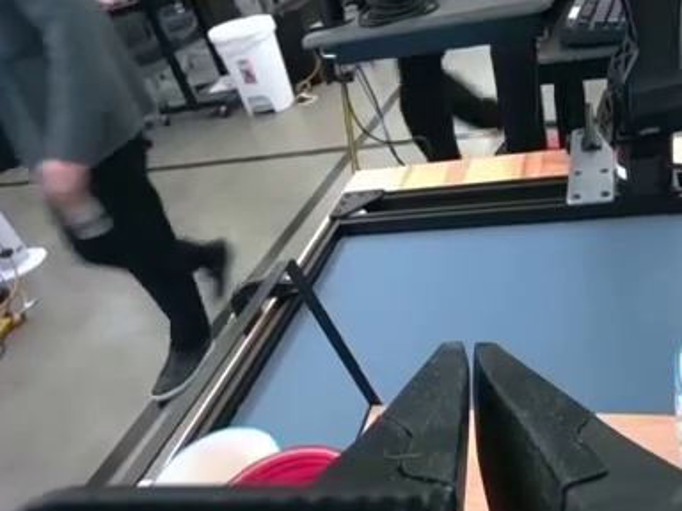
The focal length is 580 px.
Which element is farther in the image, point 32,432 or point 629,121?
point 32,432

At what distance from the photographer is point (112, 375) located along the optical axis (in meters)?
2.131

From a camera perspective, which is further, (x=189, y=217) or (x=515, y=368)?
(x=189, y=217)

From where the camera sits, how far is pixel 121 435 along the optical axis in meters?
1.848

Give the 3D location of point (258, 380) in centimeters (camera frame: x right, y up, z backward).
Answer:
(-7.6, -11.8, -55.6)

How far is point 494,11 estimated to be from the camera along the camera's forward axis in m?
0.910

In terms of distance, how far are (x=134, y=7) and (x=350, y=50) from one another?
12.312 ft

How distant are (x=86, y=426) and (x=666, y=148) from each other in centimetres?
190.7

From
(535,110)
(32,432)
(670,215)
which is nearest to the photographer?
(670,215)

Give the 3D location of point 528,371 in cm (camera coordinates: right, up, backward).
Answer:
(3.0, -1.8, -8.8)

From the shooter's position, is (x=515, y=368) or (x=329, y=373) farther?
(x=329, y=373)

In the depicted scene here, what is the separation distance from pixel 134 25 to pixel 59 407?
332.1cm

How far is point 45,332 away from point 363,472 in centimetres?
275.1

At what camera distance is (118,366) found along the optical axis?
216.1 cm

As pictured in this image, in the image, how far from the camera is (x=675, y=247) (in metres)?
0.516

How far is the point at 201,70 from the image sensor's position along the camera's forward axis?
15.572ft

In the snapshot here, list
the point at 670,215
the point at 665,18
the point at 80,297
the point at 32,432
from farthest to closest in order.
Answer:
the point at 80,297, the point at 32,432, the point at 670,215, the point at 665,18

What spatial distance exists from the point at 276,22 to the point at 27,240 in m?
2.150

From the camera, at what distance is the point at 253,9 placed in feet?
15.092

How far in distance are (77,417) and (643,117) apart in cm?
198.1

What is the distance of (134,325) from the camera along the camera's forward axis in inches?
92.85

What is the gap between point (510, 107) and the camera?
975mm

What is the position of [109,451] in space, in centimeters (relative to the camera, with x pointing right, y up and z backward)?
(-68.4, -58.8, -180.5)
